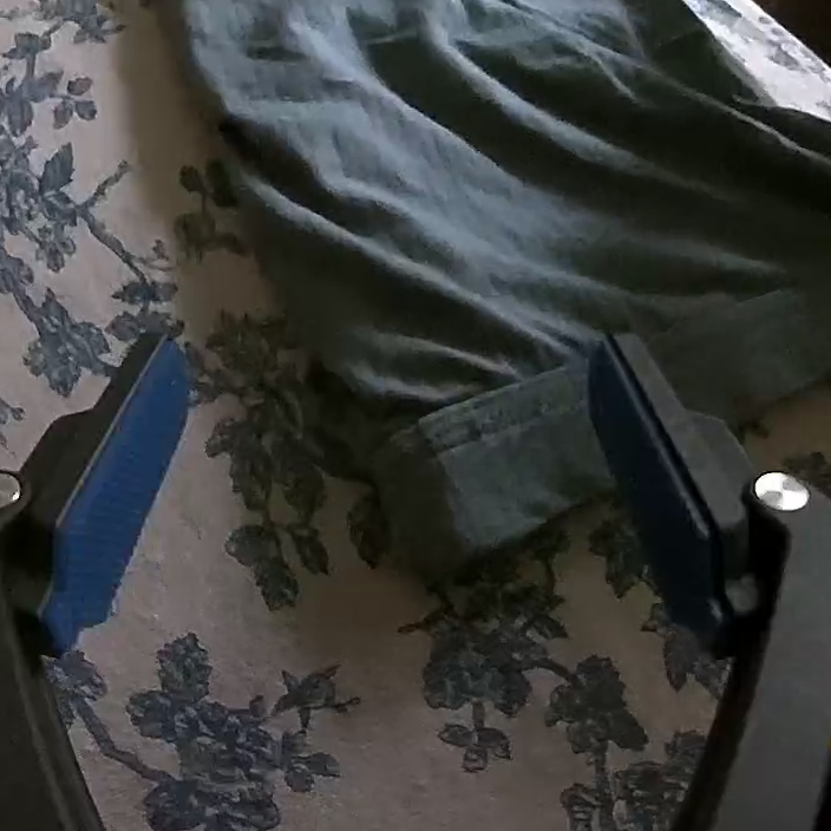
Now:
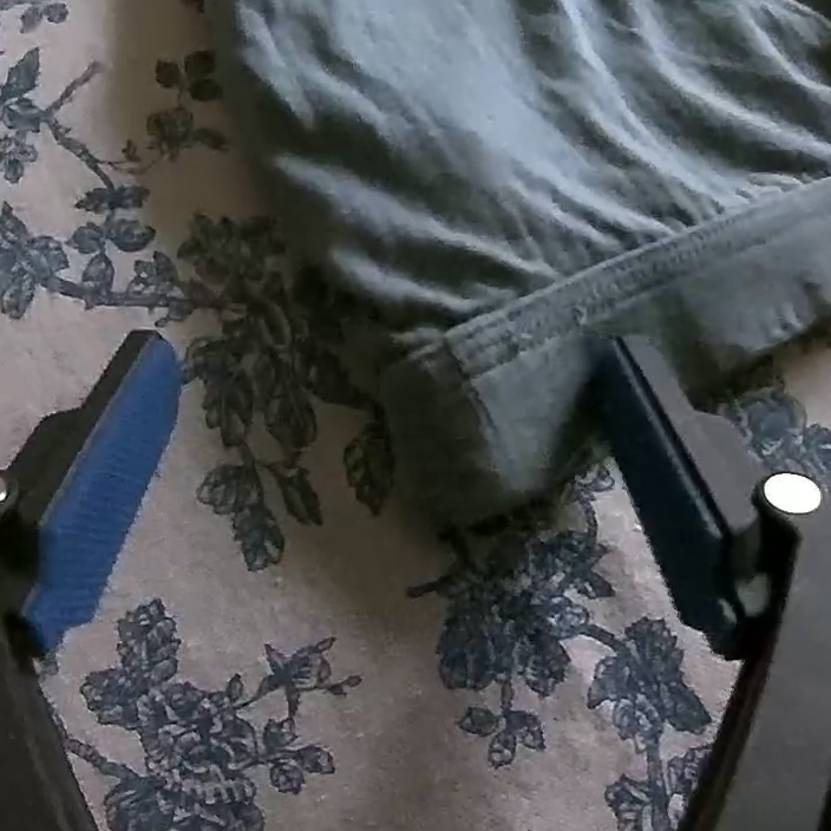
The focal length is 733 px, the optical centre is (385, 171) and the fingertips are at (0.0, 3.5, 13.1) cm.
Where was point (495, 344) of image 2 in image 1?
[459, 427]
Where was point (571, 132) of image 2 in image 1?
[537, 251]
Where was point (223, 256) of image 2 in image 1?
[244, 349]
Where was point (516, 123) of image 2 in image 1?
[488, 242]
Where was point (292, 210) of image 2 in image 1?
[300, 311]
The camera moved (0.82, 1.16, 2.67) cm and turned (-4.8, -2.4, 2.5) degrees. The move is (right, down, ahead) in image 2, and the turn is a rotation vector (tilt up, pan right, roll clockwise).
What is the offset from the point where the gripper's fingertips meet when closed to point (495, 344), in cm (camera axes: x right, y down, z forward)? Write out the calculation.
Match in image 1: (459, 427)
Lens distortion: too large to triangulate
Depth by eye ≈ 11.2 cm
Right of the camera = (x - centre x) * depth / focal length = (495 - 385) * 11.2 / 733 = 1.7 cm
Down from the camera = (y - centre y) * depth / focal length = (344 - 171) * 11.2 / 733 = 2.6 cm
From the fingertips = (right, down, depth) - fingertips = (1.7, 2.6, 11.2) - (0.0, 3.5, 13.1) = (1.7, -0.9, -1.9) cm
Between the fingers? maybe
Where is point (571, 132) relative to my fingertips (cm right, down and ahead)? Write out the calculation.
Match in image 1: (537, 251)
Lens distortion: small
Without the rotation = (537, 251) rotated by (4.8, 2.4, -2.5) degrees = (570, 182)
Parallax in y = 182 - 132 = 50 px
Pixels from centre = 182 - 171 = 11 px
Depth = (focal length * move down - pixels from centre * move ahead) / parallax = (733 * 1.16 - 11 * 2.67) / 50 = (850.28 - 29.37) / 50 = 820.91 / 50 = 16.4 cm
Right of the camera = (x - centre x) * depth / focal length = (571 - 385) * 16.4 / 733 = 4.2 cm
Down from the camera = (y - centre y) * depth / focal length = (132 - 171) * 16.4 / 733 = -0.9 cm
From the fingertips = (right, down, depth) - fingertips = (4.2, -0.9, 16.4) - (0.0, 3.5, 13.1) = (4.2, -4.4, 3.3) cm
Between the fingers? no
